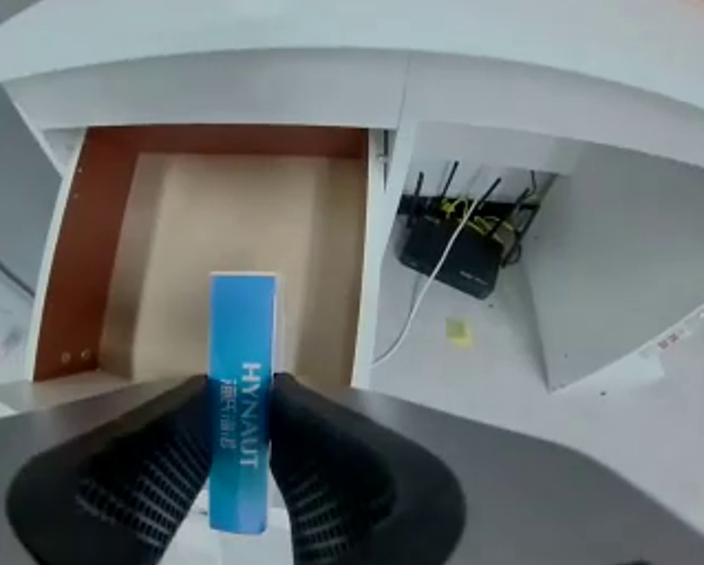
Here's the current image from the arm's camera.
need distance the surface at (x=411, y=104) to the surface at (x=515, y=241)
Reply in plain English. A string stretched from the surface at (x=411, y=104) to the surface at (x=515, y=241) would measure 92.1 centimetres.
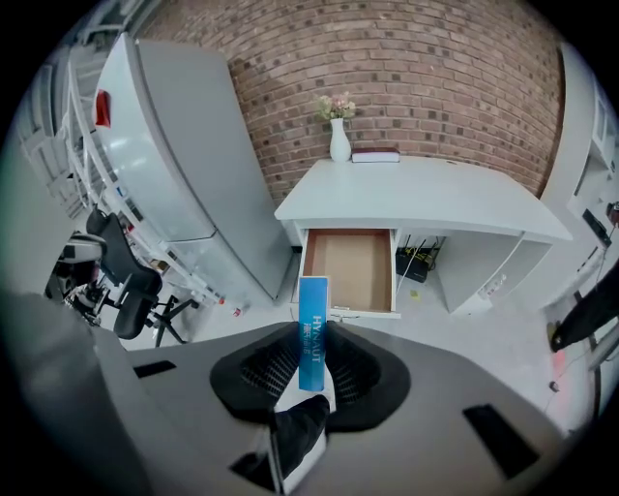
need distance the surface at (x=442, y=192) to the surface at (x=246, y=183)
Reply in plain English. A string stretched from the surface at (x=442, y=192) to the surface at (x=246, y=183) would measure 91.3 centimetres.
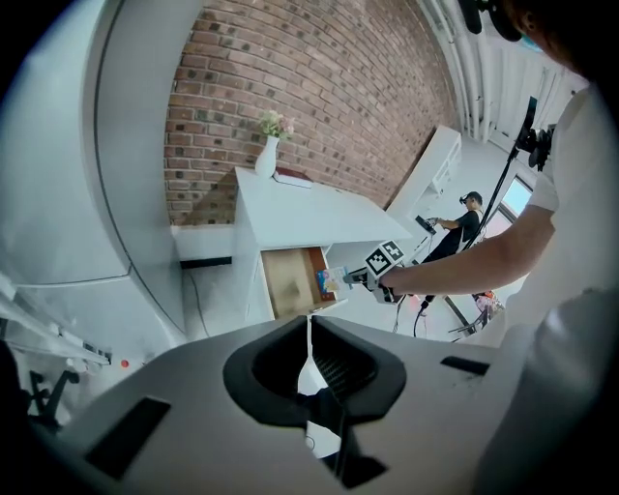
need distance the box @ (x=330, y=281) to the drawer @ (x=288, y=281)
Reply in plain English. A string stretched from the box @ (x=330, y=281) to the drawer @ (x=288, y=281) would measure 20.8 centimetres.
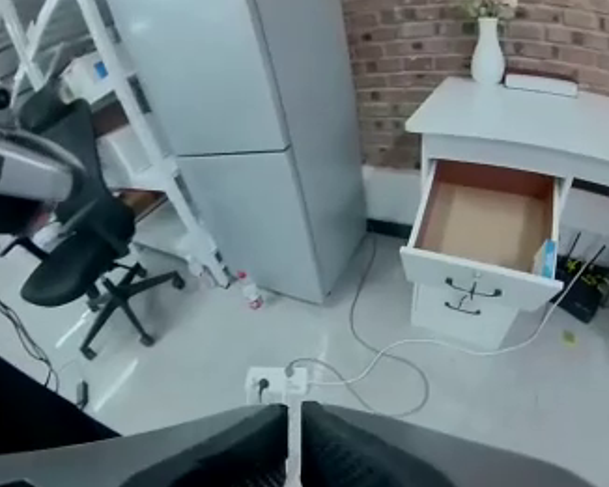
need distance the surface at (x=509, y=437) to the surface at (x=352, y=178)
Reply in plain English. A string stretched from the surface at (x=509, y=437) to the surface at (x=352, y=178) would measure 117.4 centimetres.
